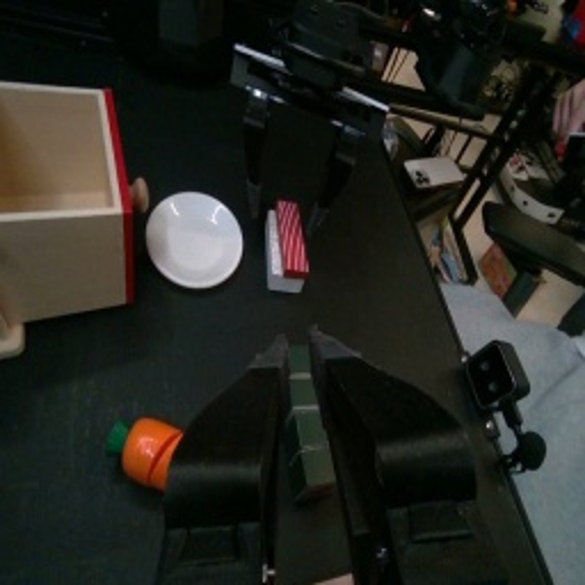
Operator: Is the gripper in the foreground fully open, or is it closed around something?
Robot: Closed around an object.
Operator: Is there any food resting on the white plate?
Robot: No, the white plate is empty.
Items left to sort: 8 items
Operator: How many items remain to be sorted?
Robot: 8 items.
Operator: How far apart are the orange toy at <149, 449> and the point at <197, 526> in real space, point to point? In mm, please.
Robot: Approximately 220 millimeters
Operator: Which is closer: the orange toy at <149, 449>, the point at <389, 487>?
Robot: The point at <389, 487>
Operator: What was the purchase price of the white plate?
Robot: The photograph cannot show that.
Operator: Find the distance between the point at <197, 526> and the camera. In mm, please.
Robot: Approximately 69 millimeters
